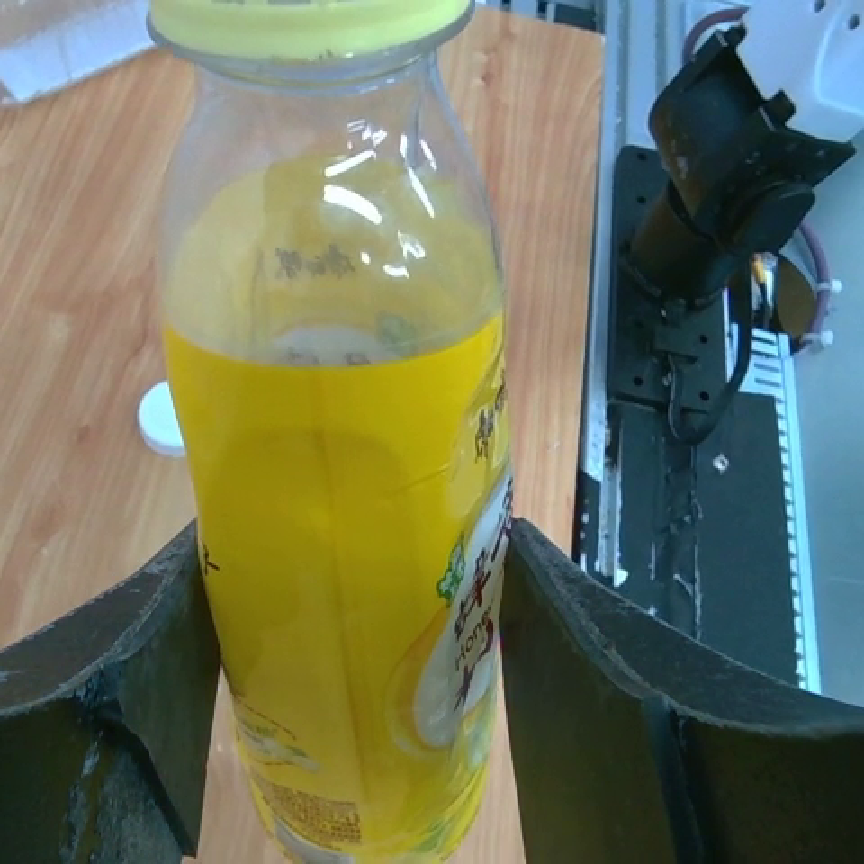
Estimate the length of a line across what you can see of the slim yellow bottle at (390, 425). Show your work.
Actual span ≈ 4.6 cm
Opposite edges: (185, 436), (507, 420)
Span in pixels = sqrt((507 - 185)^2 + (436 - 420)^2) = 322 px
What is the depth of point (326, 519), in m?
0.103
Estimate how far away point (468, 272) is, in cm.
9.9
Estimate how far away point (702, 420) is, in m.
0.442
